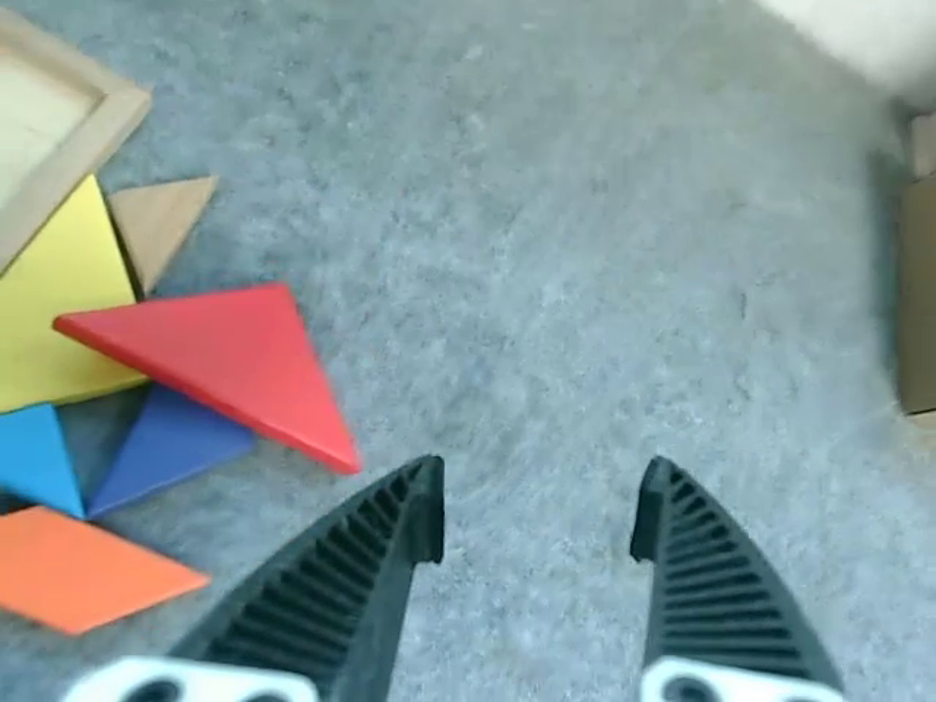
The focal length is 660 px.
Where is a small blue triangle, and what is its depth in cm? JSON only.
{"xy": [37, 474], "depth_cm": 17.7}
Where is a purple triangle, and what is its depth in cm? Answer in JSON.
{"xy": [180, 438], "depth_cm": 19.4}
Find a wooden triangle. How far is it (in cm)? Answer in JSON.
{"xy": [154, 215], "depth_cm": 21.0}
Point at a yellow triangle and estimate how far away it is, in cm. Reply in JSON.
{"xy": [69, 269], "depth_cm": 19.5}
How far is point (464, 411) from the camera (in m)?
0.246
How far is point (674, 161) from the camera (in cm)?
33.6
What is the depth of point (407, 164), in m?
0.266
